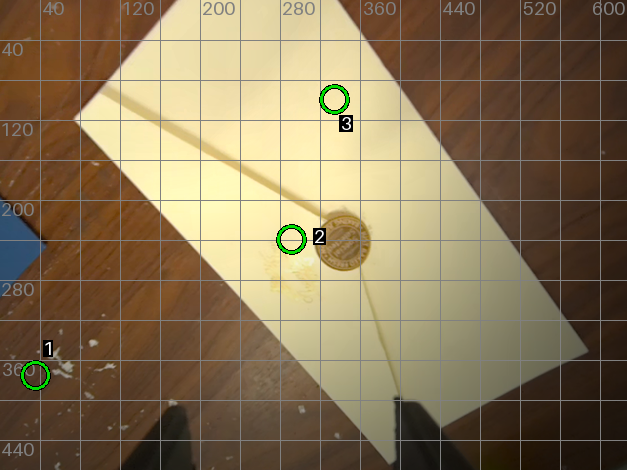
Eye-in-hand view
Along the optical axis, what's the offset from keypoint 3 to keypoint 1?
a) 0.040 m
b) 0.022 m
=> a) 0.040 m
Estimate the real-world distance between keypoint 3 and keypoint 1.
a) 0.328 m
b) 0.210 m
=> b) 0.210 m
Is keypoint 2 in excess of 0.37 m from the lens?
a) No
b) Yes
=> a) No
